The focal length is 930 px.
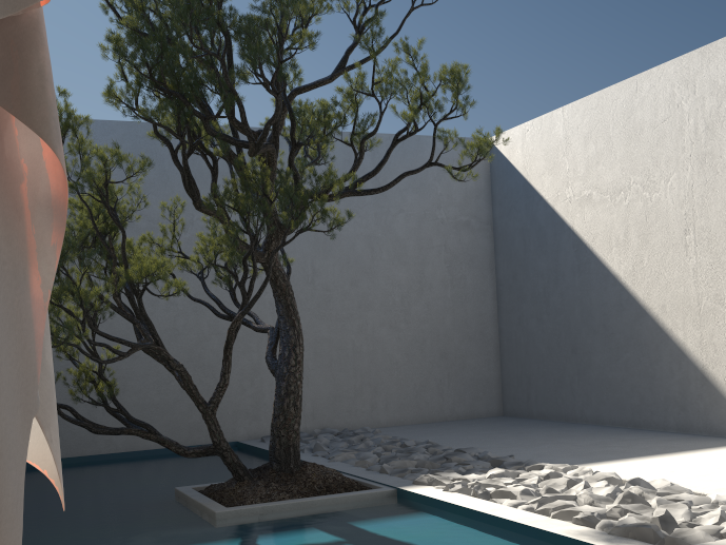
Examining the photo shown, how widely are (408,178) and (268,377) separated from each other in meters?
2.33

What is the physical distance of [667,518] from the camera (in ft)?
11.8

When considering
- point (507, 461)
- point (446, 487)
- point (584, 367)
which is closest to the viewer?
point (446, 487)

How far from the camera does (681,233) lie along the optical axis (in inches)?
268

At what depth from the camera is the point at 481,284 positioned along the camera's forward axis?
9160 millimetres

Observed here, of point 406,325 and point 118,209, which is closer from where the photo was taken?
point 118,209

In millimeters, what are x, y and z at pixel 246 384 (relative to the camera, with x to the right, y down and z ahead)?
(-1023, 980, 8151)

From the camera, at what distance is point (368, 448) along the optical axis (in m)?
6.80

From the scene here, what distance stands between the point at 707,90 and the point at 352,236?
341cm

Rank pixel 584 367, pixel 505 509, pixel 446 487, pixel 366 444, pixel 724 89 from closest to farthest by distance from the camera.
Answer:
pixel 505 509
pixel 446 487
pixel 724 89
pixel 366 444
pixel 584 367

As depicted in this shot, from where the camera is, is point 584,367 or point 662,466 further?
point 584,367

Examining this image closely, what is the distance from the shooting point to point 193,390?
5.00 m

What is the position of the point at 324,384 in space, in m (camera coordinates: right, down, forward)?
(-0.35, 1.02, 8.43)

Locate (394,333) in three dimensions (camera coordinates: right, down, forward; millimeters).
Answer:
(299, 576, 8749)

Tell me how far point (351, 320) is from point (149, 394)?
1.94 metres

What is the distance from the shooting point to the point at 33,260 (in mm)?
1287

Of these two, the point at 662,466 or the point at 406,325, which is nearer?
the point at 662,466

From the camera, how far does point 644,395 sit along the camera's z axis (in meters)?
7.19

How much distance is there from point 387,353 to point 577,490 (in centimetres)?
436

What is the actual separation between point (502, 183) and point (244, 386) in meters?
3.17

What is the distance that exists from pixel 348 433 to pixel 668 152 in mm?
3424

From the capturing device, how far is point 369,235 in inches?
344

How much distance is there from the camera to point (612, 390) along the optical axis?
7.55 metres
